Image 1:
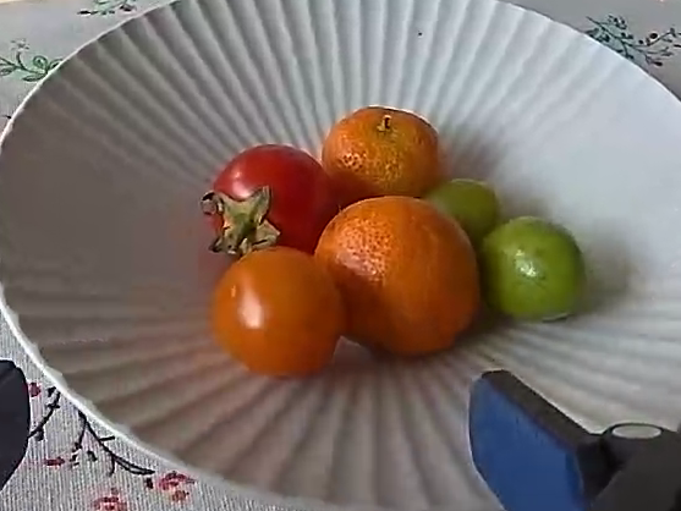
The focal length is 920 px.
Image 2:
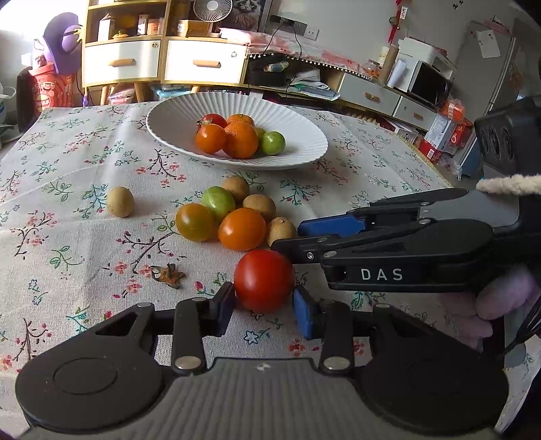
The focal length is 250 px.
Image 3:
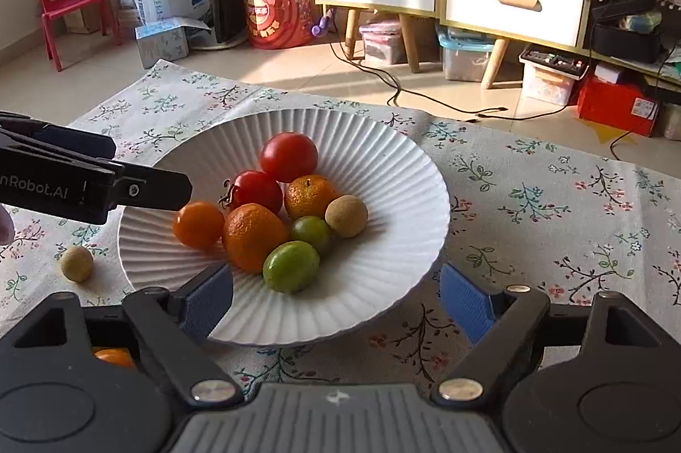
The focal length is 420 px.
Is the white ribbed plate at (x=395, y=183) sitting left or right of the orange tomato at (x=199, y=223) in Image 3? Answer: Right
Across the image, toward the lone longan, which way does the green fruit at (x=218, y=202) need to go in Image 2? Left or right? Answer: Left
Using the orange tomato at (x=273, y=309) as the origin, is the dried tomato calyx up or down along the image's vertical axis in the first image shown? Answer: Up
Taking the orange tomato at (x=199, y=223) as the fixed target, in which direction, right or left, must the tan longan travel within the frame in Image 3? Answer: Left
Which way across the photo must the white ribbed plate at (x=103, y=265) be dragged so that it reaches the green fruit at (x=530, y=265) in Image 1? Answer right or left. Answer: Right
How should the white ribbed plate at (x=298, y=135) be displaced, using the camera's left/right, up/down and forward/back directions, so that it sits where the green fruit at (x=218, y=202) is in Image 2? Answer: 0.080 m to the left / 0.099 m down / 0.107 m back
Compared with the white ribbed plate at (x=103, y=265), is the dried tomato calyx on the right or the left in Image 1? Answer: Right
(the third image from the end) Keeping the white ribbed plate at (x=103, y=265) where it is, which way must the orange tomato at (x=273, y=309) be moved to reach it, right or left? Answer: Left
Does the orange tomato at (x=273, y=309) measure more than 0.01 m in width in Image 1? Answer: Yes
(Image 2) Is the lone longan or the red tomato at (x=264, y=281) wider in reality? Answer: The red tomato
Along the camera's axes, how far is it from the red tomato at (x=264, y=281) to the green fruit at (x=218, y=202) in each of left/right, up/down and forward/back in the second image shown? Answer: 0.036 m to the left / 0.050 m up / 0.059 m forward
